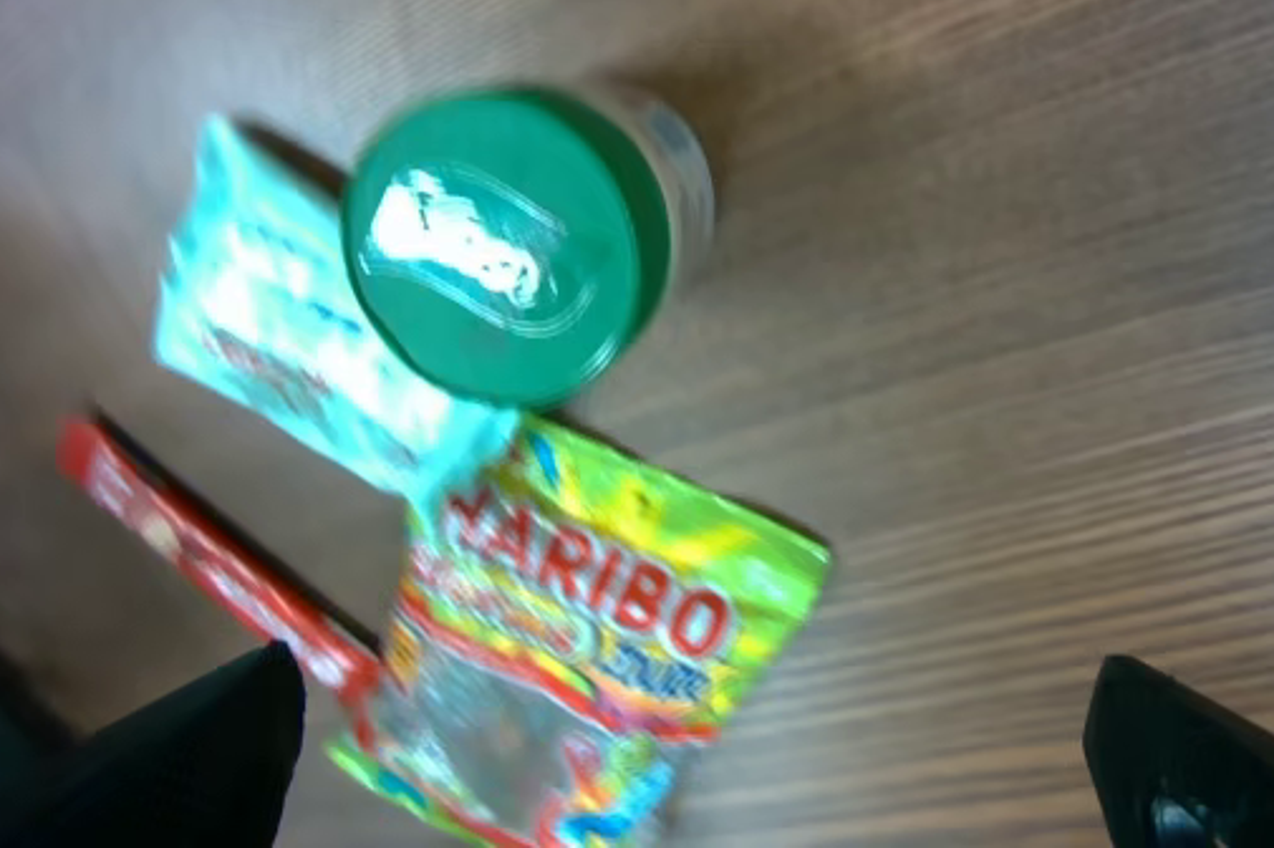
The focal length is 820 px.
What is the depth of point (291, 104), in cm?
25.5
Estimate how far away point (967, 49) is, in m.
0.210
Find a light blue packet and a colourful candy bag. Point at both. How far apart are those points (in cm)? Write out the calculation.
Light blue packet: at (266, 334), depth ≈ 25.7 cm
Colourful candy bag: at (609, 596), depth ≈ 26.8 cm
Gap in the image plane ≈ 13.7 cm
Depth gap = 26.8 - 25.7 = 1.1 cm
Straight-line distance = √(gap in the image plane² + depth gap²) = √(13.7² + 1.1²) = 13.7 cm
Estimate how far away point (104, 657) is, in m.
0.370
